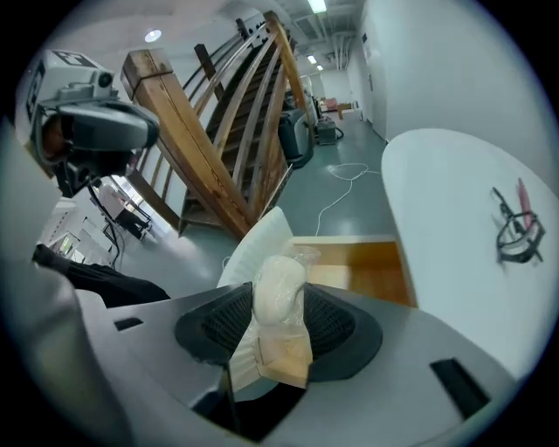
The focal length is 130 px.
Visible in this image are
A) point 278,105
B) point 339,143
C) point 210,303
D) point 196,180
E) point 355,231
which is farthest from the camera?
point 339,143

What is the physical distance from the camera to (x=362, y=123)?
248.9 centimetres

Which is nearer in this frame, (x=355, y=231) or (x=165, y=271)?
(x=355, y=231)

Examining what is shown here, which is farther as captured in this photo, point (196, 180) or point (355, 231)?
point (355, 231)

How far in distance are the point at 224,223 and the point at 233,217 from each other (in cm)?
8.2

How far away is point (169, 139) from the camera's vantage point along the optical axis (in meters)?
0.345

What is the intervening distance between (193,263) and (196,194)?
965mm

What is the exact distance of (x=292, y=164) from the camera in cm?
163.3

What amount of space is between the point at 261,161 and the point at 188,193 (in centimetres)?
120.8

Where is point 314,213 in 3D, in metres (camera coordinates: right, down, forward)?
(0.296, -0.076, 1.125)

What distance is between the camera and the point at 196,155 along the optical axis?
0.439 metres

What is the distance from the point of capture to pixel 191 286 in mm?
1008

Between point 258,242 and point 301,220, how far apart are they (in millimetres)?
951

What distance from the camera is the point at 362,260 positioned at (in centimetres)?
25.2

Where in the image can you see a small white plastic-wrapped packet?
(278,305)

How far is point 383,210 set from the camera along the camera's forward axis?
35.70 inches

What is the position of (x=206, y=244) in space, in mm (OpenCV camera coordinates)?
(-784, 243, 1296)

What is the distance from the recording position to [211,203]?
0.594 m
